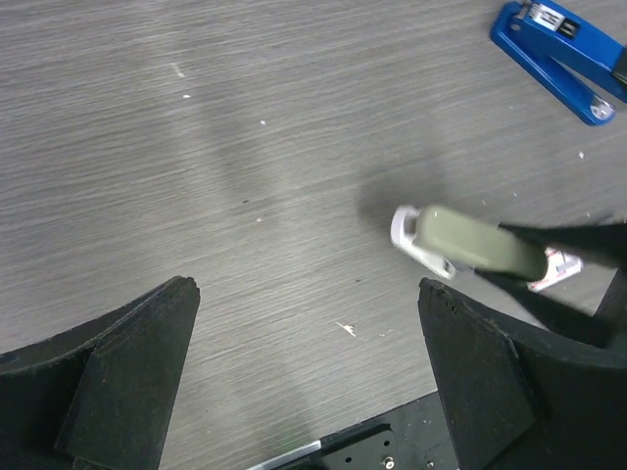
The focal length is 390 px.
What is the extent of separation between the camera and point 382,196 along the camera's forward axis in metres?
0.32

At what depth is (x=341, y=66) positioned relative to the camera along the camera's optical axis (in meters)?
0.29

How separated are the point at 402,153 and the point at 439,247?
0.10 metres

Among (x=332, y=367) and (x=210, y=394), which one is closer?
(x=210, y=394)

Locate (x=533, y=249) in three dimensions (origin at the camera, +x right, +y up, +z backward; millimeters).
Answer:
(152, -8, -265)

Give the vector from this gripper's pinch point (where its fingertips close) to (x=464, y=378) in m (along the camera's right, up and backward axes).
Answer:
(0.045, -0.021, 0.044)

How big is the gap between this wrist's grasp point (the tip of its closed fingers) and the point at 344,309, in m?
0.19

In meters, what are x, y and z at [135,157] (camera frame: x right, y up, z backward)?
(-0.124, 0.056, -0.266)

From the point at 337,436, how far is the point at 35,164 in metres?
0.33

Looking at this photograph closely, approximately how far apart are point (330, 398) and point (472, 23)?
0.34 meters

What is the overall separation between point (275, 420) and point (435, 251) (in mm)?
209

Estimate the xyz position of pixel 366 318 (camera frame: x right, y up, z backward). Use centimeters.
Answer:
(4.7, -7.3, -34.2)

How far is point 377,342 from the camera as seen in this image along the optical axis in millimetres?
350

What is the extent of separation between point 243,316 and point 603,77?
1.123ft

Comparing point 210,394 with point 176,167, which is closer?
point 176,167

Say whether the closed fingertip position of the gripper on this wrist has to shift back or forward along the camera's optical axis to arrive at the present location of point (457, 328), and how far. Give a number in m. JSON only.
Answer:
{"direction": "back", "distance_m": 0.040}

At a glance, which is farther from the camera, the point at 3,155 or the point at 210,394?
the point at 210,394

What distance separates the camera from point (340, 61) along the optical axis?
288 millimetres

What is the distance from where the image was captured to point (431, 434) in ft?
1.28

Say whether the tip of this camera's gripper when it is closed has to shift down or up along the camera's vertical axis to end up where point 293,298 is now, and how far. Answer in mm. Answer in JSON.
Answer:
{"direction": "down", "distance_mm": 32}

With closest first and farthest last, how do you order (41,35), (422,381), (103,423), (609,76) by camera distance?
(103,423) → (41,35) → (609,76) → (422,381)

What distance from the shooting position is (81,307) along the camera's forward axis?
0.914 feet

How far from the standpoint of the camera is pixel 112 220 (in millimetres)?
271

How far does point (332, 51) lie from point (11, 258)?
0.27m

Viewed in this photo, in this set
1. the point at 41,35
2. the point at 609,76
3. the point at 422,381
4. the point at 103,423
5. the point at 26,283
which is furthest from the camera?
the point at 422,381

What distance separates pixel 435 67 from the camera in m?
0.31

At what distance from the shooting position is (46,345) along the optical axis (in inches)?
3.24
